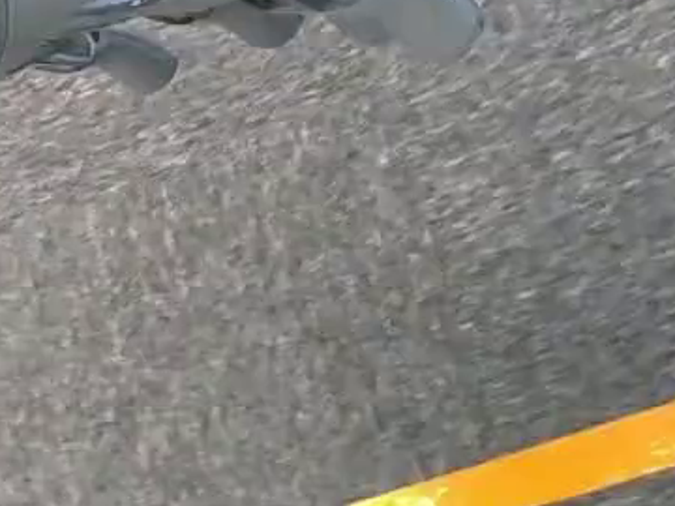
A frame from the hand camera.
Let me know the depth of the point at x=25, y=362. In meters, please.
0.522 m

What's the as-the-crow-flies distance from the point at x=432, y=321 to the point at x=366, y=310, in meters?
0.039 m

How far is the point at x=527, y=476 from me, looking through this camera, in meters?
0.448 m

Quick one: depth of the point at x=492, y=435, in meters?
0.456 m

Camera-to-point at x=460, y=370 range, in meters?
0.465 m

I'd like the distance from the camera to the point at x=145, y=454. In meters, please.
0.495 m

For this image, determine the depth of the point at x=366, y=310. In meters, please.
0.482 m

